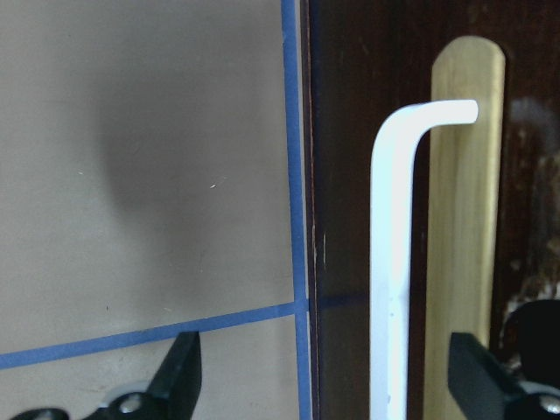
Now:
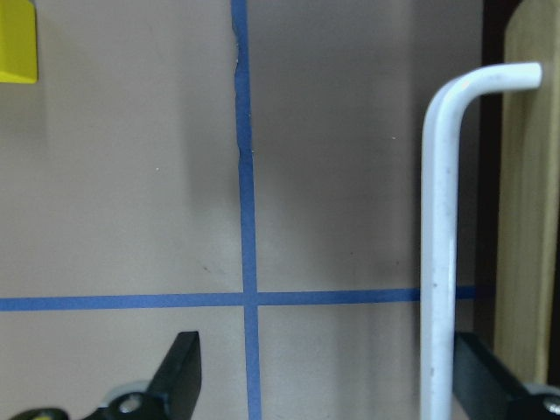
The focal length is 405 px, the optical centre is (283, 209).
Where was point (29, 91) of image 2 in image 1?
out of view
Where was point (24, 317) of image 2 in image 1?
out of view
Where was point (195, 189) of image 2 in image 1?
out of view
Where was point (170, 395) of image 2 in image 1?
on the gripper
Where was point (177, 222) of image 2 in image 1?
out of view
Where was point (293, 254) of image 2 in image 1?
out of view
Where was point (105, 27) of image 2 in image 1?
out of view
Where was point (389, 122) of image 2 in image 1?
[72, 155]
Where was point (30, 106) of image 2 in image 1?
out of view
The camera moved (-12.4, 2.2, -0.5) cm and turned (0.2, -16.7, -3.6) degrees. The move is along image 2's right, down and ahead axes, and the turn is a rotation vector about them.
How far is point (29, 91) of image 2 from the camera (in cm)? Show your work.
In image 1: out of view, so can't triangulate
Depth ~ 26.9 cm
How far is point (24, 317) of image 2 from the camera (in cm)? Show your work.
In image 1: out of view, so can't triangulate
Depth ~ 29.3 cm
